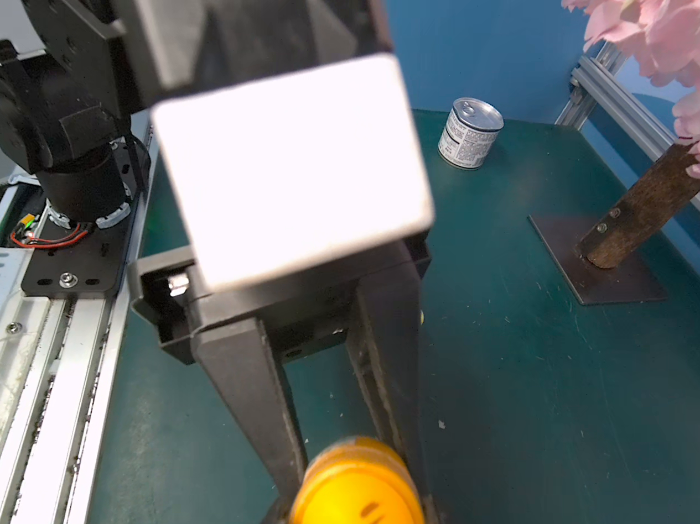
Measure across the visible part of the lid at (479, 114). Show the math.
Actual size ≈ 7.6 cm
Opposite edges: (453, 105), (503, 124)
Apparent size = √((503 − 453)² + (124 − 105)²) = 53 px
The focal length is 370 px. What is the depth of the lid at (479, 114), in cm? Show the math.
Depth = focal length × actual size / apparent size = 370 × 7.6 / 53 = 53.1 cm
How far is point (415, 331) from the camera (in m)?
0.130
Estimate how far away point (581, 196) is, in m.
0.593
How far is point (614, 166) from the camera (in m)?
0.672
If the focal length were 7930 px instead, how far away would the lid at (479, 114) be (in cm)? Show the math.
Depth = focal length × actual size / apparent size = 7930 × 7.6 / 53 = 1137.1 cm
